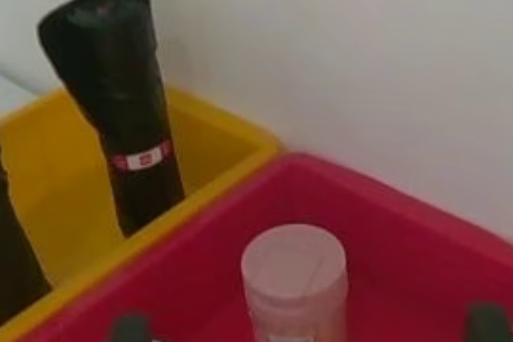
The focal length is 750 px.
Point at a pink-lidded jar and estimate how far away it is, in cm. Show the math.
Pixel: (295, 268)
Endpoints: (249, 311), (344, 311)
Size in pixels = 344 − 249 = 95 px
Real size ≈ 4.4 cm
Depth = focal length × real size ÷ size in pixels = 750 × 4.4 ÷ 95 = 34.7 cm
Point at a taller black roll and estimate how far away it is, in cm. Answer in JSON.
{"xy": [99, 40], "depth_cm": 38.5}
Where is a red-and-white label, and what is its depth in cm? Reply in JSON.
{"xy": [137, 160], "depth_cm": 43.4}
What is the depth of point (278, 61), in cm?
42.8
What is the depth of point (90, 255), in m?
0.481
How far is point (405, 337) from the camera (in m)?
0.402
